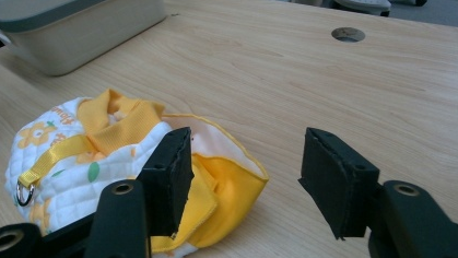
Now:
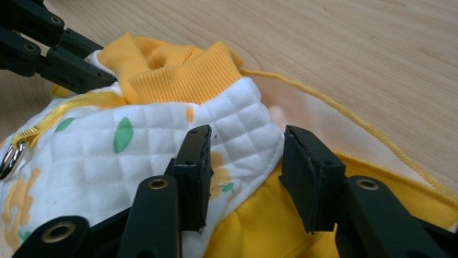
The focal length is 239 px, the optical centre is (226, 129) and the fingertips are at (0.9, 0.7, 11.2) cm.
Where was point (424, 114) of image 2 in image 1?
[289, 121]
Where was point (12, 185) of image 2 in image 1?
[31, 207]
